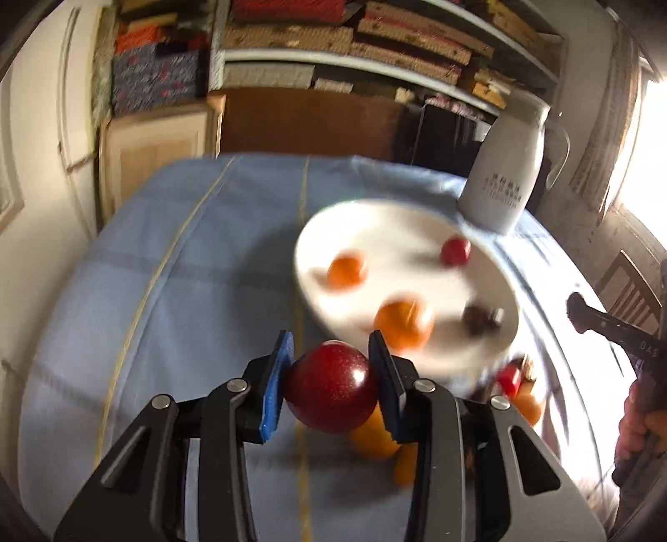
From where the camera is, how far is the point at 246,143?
95.7 centimetres

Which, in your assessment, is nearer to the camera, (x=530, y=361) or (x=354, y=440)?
(x=354, y=440)

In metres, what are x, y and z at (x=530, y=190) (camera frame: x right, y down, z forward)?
(0.389, -0.164, 0.370)

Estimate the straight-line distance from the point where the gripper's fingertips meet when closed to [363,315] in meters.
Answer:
0.106

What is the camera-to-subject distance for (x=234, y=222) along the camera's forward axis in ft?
1.041

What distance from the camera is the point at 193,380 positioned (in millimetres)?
165

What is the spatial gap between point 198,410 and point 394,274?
247mm

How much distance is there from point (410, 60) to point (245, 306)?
1205 millimetres

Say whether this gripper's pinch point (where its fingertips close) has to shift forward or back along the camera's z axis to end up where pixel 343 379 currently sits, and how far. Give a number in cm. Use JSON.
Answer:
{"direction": "back", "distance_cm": 4.5}

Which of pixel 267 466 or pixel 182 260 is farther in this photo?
pixel 182 260

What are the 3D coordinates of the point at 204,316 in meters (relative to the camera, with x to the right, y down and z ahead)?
(-0.113, 0.037, 0.208)

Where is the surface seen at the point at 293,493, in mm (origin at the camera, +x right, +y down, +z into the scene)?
(-24, 140, 119)

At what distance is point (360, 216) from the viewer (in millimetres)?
326

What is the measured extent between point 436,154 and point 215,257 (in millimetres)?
1109

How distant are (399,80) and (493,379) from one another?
50.15 inches

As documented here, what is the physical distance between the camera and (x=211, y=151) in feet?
2.939

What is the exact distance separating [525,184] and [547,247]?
187 mm

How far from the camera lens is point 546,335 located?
0.812 feet

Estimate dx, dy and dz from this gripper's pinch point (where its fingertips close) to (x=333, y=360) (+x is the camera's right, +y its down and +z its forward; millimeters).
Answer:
(1, -4, -41)

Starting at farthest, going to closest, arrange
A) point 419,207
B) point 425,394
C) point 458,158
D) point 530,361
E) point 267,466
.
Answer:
point 458,158 → point 419,207 → point 530,361 → point 267,466 → point 425,394

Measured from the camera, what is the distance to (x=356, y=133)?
1.005 meters

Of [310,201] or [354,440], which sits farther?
[310,201]

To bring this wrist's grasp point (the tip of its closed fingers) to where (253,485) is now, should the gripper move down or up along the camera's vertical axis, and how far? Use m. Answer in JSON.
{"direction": "down", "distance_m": 0.101}

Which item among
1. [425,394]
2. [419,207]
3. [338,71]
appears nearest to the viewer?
[425,394]

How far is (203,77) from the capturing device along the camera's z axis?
78.7 cm

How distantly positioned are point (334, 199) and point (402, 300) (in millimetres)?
260

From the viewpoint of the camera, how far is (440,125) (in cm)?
93.1
